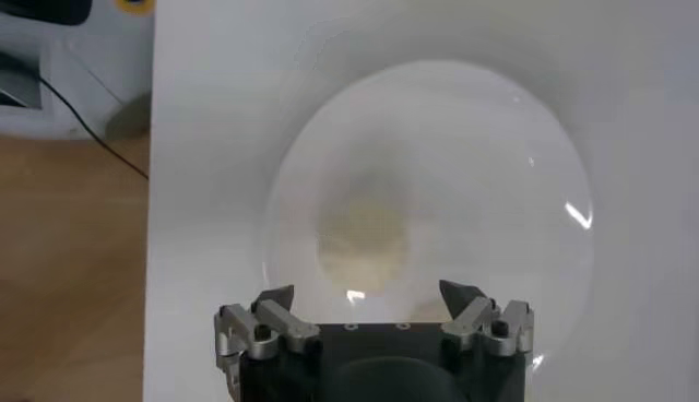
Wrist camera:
Distance of the surface at 630,286 from the lens? [millimetres] No need to be exact. Number only. 385
how far is the surface at 593,379 from the surface at 630,286 in real life
[millimetres] No need to be exact. Number only. 108
Along the viewing direction, how far away is the surface at 593,379? [millimetres] No need to be exact. Number only. 382
checking depth order, the surface at 350,311 or the surface at 99,85 nearer the camera? surface at 350,311
